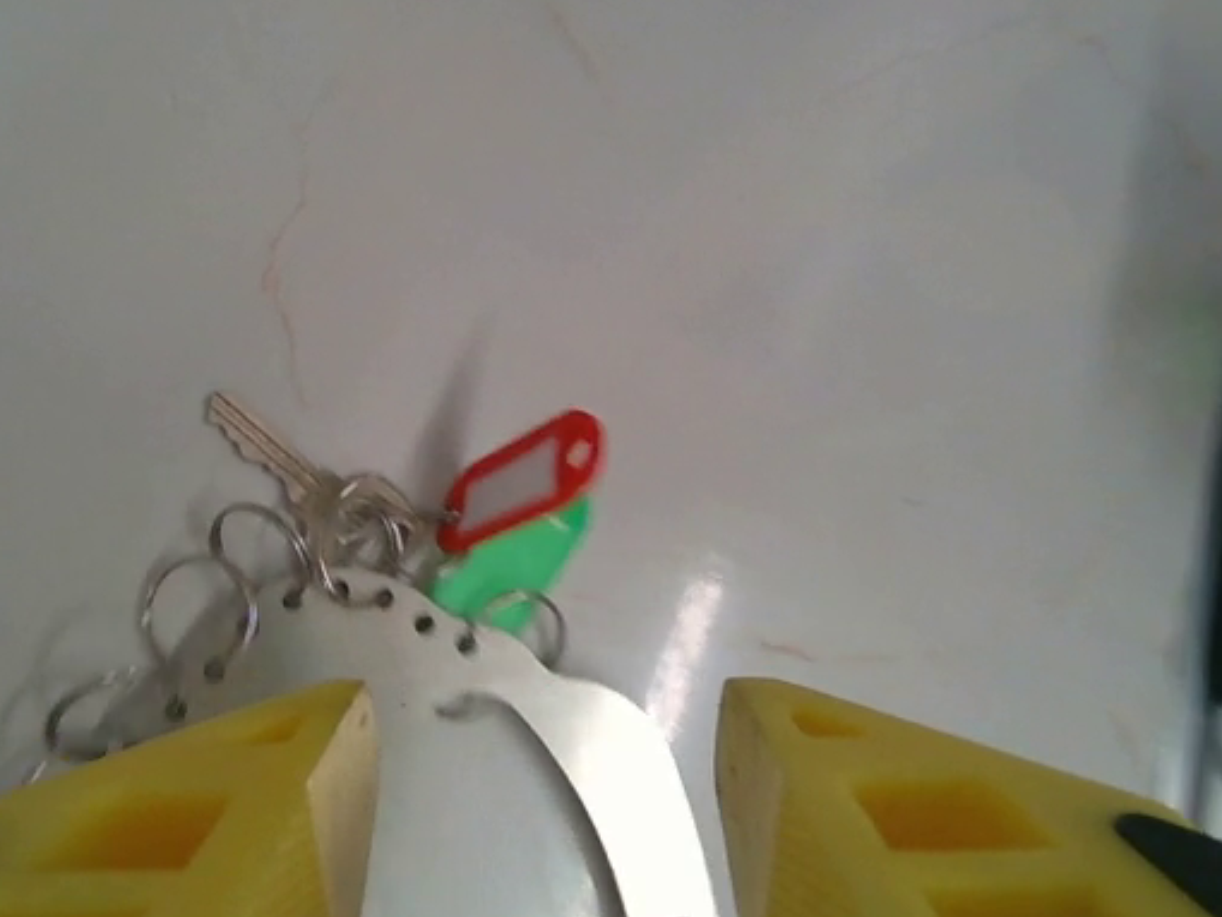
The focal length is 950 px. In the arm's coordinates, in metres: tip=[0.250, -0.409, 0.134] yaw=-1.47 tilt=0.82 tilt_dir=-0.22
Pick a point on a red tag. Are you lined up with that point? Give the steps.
Red tag: at (526, 476)
Going straight down, the gripper lands at: (378, 710)
Error right in the picture ≈ 0.022 m
Error up in the picture ≈ 0.043 m
Picture right, in the arm's axes = (cos(yaw), sin(yaw)) = (cos(-1.47), sin(-1.47)) = (0.101, -0.995)
Picture up, in the arm's axes = (-sin(yaw), cos(yaw)) = (0.995, 0.101)
Move = error right × picture right + error up × picture up = 0.022 × (0.101, -0.995) + 0.043 × (0.995, 0.101) = (0.045, -0.018) m
New position = tip + move = (0.250, -0.409) + (0.045, -0.018) = (0.295, -0.427) m
Length of the move = √(0.045² + (-0.018)²) = 0.048 m
Lined up (within 0.02 m)? 0.048 ≥ 0.02, so no
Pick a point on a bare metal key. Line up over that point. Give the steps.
Bare metal key: at (253, 435)
Going straight down, the gripper lands at: (378, 710)
Error right in the picture ≈ -0.029 m
Error up in the picture ≈ 0.054 m
Picture right, in the arm's axes = (cos(yaw), sin(yaw)) = (cos(-1.47), sin(-1.47)) = (0.101, -0.995)
Picture up, in the arm's axes = (-sin(yaw), cos(yaw)) = (0.995, 0.101)
Move = error right × picture right + error up × picture up = -0.029 × (0.101, -0.995) + 0.054 × (0.995, 0.101) = (0.051, 0.034) m
New position = tip + move = (0.250, -0.409) + (0.051, 0.034) = (0.301, -0.375) m
Length of the move = √(0.051² + 0.034²) = 0.061 m
Lined up already (within 0.02 m)? 0.061 ≥ 0.02, so no
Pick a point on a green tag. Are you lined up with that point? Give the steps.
Green tag: at (502, 565)
Going straight down, the gripper lands at: (378, 710)
Error right in the picture ≈ 0.024 m
Error up in the picture ≈ 0.030 m
Picture right, in the arm's axes = (cos(yaw), sin(yaw)) = (cos(-1.47), sin(-1.47)) = (0.101, -0.995)
Picture up, in the arm's axes = (-sin(yaw), cos(yaw)) = (0.995, 0.101)
Move = error right × picture right + error up × picture up = 0.024 × (0.101, -0.995) + 0.030 × (0.995, 0.101) = (0.032, -0.021) m
New position = tip + move = (0.250, -0.409) + (0.032, -0.021) = (0.282, -0.430) m
Length of the move = √(0.032² + (-0.021)²) = 0.038 m
Lined up (within 0.02 m)? 0.038 ≥ 0.02, so no
